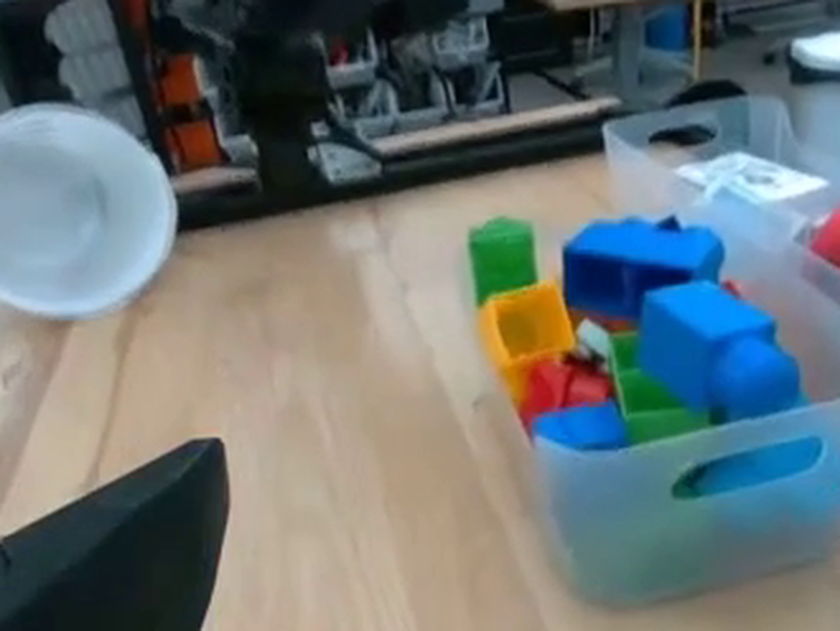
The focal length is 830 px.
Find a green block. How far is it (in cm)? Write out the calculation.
Pixel: (502, 240)
Edge pixels: (498, 220), (507, 290)
Apparent size = sqrt((507 - 498)^2 + (290 - 220)^2) = 71 px
Real size: about 3.5 cm
Distance = focal length * real size / apparent size = 830 * 3.5 / 71 = 40.9 cm
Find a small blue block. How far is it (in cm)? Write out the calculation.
Pixel: (576, 423)
Edge pixels: (539, 437), (624, 422)
Apparent size = sqrt((624 - 539)^2 + (437 - 422)^2) = 86 px
Real size: about 3.3 cm
Distance = focal length * real size / apparent size = 830 * 3.3 / 86 = 31.8 cm
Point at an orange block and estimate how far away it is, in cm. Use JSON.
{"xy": [525, 329], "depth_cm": 40.2}
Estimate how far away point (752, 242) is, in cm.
39.6
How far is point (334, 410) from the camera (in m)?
0.416
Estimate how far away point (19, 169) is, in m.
0.594
